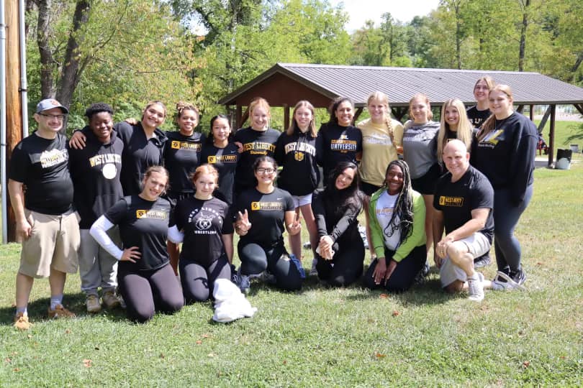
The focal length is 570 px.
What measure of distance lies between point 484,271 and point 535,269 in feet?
2.00

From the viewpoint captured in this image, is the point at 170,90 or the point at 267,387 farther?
the point at 170,90

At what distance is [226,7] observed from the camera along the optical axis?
32656 mm

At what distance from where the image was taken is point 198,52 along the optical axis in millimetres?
29609

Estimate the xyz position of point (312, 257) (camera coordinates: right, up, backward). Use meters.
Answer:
(0.28, -0.83, -7.47)

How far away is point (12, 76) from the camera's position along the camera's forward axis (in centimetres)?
913

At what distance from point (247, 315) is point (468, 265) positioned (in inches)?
82.7

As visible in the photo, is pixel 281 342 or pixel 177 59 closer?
pixel 281 342

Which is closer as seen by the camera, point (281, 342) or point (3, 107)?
point (281, 342)

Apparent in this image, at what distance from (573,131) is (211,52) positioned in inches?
1117

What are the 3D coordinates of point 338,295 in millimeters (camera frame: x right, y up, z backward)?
(465, -1005, -5637)

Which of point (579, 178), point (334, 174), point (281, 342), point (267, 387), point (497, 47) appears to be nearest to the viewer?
point (267, 387)

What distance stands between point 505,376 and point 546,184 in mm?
13067

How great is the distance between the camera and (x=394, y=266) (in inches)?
227

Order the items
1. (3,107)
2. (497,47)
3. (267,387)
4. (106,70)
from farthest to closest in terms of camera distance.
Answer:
(497,47) > (106,70) > (3,107) > (267,387)

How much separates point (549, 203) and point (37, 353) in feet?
34.1

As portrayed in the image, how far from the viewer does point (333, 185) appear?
20.2ft

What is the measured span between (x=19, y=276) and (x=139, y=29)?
1484 cm

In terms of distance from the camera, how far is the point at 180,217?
5.56m

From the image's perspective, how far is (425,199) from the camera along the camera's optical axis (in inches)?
253

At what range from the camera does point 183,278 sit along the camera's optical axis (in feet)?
18.1

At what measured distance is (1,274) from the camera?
7074 millimetres

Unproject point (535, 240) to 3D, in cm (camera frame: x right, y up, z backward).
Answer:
(350, -67, -820)
